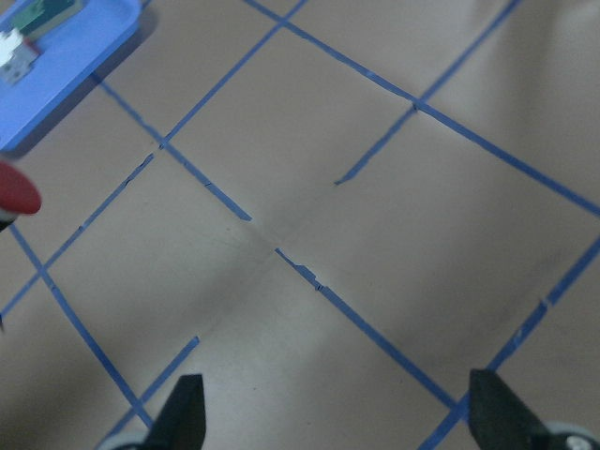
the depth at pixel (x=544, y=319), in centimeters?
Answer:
The estimated depth of pixel (x=544, y=319) from the camera is 40.9 centimeters.
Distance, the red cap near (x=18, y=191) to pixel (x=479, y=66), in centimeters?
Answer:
The direct distance between the red cap near (x=18, y=191) and pixel (x=479, y=66) works out to 48.8 centimeters.
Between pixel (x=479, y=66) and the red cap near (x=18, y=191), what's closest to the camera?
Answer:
In this photo, of pixel (x=479, y=66) and the red cap near (x=18, y=191), the one closer to the camera is the red cap near (x=18, y=191).
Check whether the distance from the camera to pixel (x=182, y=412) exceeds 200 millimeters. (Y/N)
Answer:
N.
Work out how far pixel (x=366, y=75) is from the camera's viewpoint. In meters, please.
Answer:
Pixel (x=366, y=75) appears at a camera distance of 0.553 meters.
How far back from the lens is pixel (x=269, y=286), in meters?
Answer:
Relative to the camera, pixel (x=269, y=286) sits at a depth of 0.495 meters.
